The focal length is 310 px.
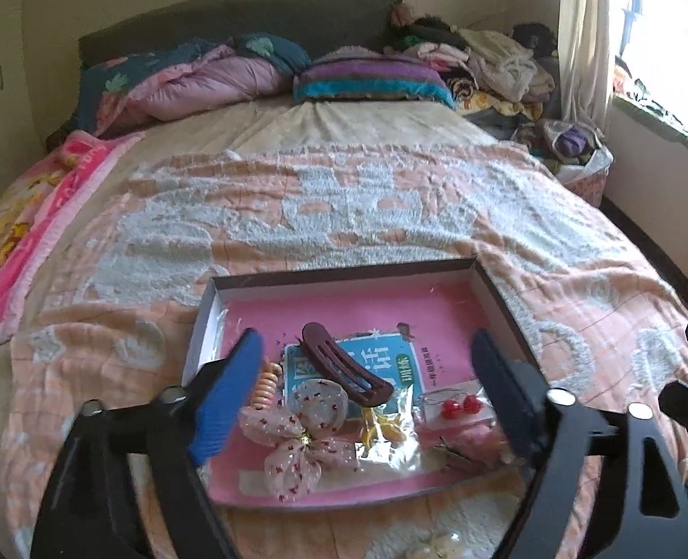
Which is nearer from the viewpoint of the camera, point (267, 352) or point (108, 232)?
point (267, 352)

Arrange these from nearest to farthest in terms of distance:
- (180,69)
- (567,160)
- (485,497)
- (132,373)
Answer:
(485,497) → (132,373) → (180,69) → (567,160)

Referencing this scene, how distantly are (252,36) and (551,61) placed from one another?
1652mm

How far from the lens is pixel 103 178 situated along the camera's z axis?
2.055ft

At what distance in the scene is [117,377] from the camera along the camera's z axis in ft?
0.831

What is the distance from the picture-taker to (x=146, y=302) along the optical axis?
0.330 metres

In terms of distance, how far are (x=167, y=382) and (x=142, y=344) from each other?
0.061 meters

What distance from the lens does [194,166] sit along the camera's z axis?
0.581m

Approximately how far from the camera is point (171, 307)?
32.5cm

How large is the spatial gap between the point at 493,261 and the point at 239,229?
0.358 metres

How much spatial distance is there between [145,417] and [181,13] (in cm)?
217.4

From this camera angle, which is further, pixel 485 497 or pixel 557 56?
pixel 557 56

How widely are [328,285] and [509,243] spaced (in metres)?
0.266

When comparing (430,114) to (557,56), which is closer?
(430,114)

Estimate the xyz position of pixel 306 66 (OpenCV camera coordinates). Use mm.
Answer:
(-164, -833, 1022)

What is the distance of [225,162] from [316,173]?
0.194 metres

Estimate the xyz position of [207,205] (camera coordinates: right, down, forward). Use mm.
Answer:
(-231, -120, 477)

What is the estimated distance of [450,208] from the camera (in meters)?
0.477

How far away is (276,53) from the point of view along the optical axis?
0.954 metres

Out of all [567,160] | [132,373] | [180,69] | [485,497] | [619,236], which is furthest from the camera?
[567,160]

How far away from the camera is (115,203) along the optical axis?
0.509 meters

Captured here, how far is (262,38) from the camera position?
91.7 centimetres

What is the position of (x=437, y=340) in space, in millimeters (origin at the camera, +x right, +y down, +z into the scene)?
(93, 62, 299)
